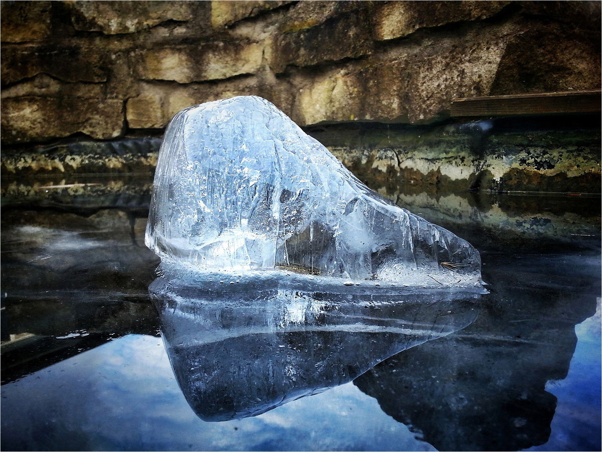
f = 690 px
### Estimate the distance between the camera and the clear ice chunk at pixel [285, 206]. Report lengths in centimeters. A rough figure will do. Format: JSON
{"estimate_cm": 67}

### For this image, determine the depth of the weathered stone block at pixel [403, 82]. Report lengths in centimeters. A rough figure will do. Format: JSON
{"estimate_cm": 127}

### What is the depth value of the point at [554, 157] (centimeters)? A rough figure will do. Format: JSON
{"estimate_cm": 108}

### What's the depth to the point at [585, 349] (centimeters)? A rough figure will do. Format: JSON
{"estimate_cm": 50}

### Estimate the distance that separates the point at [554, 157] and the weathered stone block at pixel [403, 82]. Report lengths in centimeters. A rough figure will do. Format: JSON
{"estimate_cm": 32}

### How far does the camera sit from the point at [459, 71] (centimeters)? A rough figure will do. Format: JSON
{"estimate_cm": 118}

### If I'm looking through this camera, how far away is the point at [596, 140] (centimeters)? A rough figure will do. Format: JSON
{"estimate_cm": 104}

